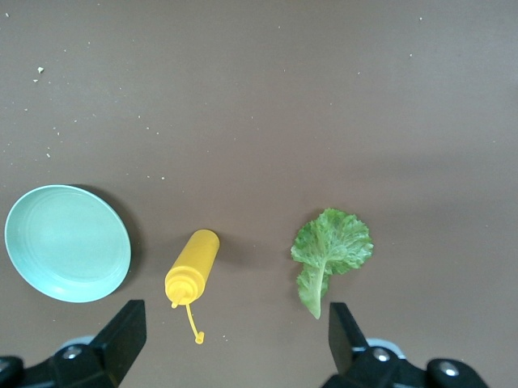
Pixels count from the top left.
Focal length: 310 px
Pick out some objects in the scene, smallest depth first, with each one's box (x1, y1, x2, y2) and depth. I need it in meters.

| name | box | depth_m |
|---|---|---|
| yellow squeeze bottle | [165, 230, 219, 344] | 0.353 |
| green lettuce leaf | [291, 209, 373, 318] | 0.479 |
| turquoise plate | [5, 185, 131, 302] | 0.506 |

